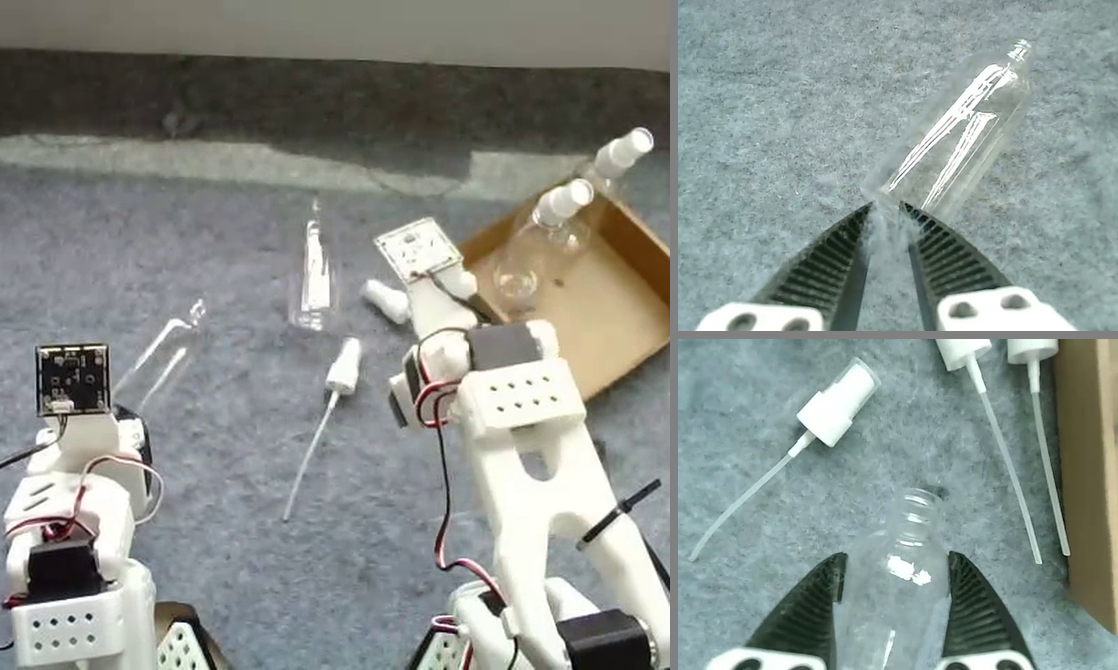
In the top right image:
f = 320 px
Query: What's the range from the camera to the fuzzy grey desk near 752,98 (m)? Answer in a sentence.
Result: Measured from the camera, the fuzzy grey desk near 752,98 is 0.197 meters away.
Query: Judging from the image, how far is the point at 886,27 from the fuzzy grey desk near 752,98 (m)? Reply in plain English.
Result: Straight-line distance, the point at 886,27 to the fuzzy grey desk near 752,98: 0.094 meters.
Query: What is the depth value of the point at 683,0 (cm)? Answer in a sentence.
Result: The z-distance from the camera to the point at 683,0 is 23.2 centimeters.
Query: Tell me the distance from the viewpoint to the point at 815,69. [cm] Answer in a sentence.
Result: The point at 815,69 has a depth from the camera of 20.1 centimeters.
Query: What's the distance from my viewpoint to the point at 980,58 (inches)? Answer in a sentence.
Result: The point at 980,58 appears at a camera distance of 7.7 inches.
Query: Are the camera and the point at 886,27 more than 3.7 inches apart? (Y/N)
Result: Y
